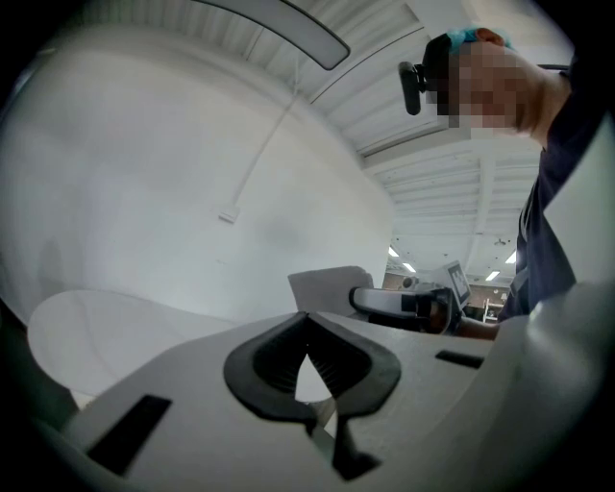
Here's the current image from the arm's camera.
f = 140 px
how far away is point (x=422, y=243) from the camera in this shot approximately 293.3 cm
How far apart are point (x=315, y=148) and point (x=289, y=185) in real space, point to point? approximately 45.9 cm
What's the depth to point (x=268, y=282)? approximately 87.6 cm
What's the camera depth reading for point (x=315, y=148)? approximately 107.8 cm
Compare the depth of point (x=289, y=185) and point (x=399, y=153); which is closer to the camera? point (x=289, y=185)
